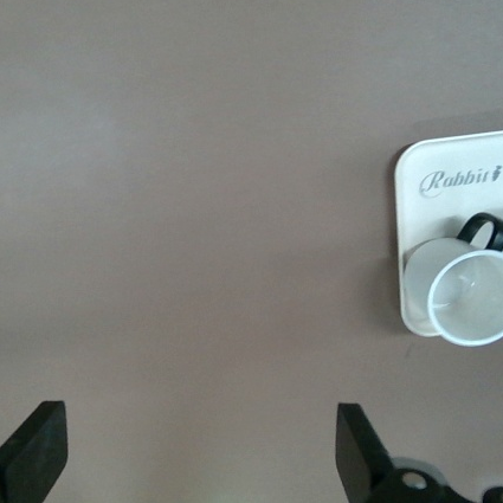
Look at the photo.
The cup at (477, 297) lies to the gripper's right.
Counting only the direction the gripper points, the cup at (477, 297) is ahead of the jaw tips by 0.344 m.
